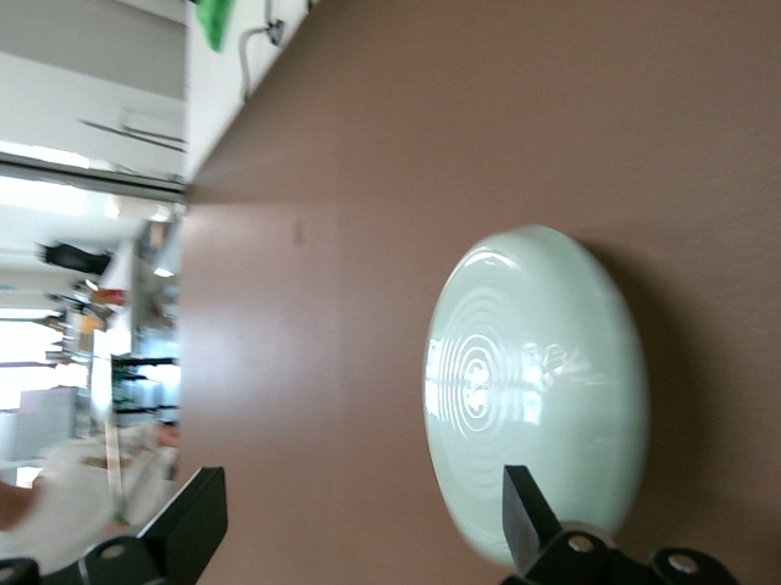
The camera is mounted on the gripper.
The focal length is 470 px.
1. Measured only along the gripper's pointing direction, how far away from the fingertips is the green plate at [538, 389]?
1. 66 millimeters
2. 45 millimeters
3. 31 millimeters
1
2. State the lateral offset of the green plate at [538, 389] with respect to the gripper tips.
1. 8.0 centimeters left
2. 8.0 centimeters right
2
